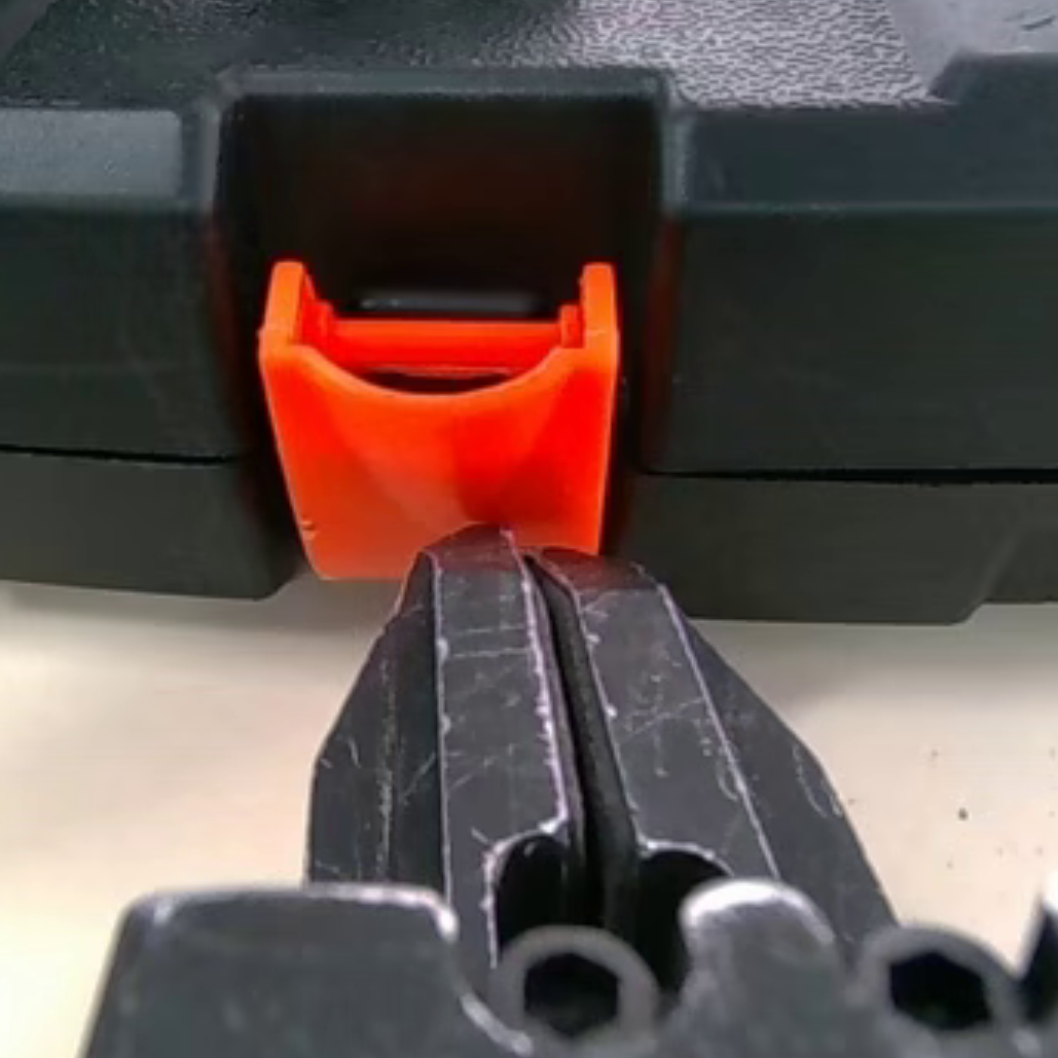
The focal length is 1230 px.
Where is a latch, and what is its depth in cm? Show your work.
Position in the image: (436, 411)
Endpoints: (269, 419), (614, 422)
Size in pixels = √((614 - 269)² + (422 - 419)²) = 345 px
Physical size ≈ 2.7 cm
Distance from the camera = focal length × physical size / size in pixels = 1230 × 2.7 / 345 = 9.6 cm
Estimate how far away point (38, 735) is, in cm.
13.1
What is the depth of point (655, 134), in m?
0.09
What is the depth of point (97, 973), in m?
0.11
